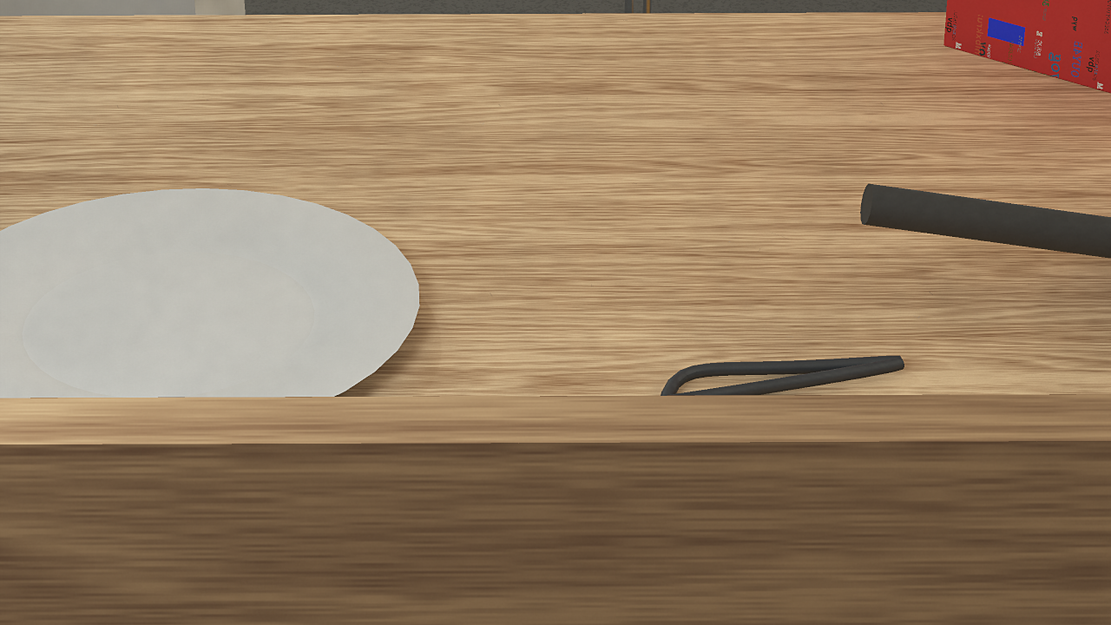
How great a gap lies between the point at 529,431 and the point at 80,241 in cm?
86.4

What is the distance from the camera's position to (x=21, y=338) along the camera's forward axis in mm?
1323

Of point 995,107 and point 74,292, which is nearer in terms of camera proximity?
point 74,292

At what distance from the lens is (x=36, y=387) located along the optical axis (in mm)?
1271

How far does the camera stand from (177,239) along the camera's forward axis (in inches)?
55.52

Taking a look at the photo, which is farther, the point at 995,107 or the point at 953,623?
the point at 995,107

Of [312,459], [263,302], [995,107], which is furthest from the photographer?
[995,107]

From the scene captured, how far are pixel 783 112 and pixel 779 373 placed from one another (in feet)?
1.025

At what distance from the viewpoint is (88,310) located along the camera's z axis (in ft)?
4.423

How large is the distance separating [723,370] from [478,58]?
1.369 feet

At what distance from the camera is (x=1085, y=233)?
1.324 meters

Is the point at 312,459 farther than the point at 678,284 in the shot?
No

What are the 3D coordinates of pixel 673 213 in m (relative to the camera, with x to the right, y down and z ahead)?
(0.068, -0.056, 1.448)

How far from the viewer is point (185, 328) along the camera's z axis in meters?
1.331

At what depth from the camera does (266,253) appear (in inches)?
55.02

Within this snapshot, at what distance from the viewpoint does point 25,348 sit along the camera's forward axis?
131.4 centimetres

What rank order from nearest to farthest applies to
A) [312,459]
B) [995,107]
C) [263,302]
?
[312,459]
[263,302]
[995,107]

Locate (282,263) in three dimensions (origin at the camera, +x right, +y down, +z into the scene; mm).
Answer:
(-150, -27, 1389)

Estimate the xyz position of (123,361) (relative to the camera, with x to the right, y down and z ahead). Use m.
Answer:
(-0.222, 0.025, 1.302)

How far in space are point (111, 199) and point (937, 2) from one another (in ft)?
8.766

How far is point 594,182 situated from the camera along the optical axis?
58.37 inches

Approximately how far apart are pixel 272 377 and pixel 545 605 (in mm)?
700

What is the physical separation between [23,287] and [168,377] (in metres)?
0.125
